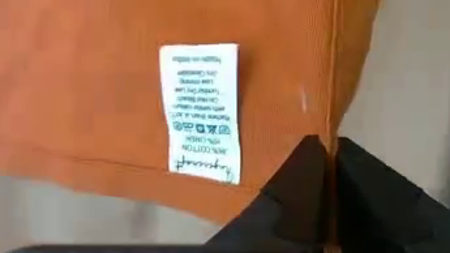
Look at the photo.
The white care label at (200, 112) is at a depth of 22 cm.
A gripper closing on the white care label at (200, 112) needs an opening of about 4 cm.
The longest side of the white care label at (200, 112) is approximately 7 cm.
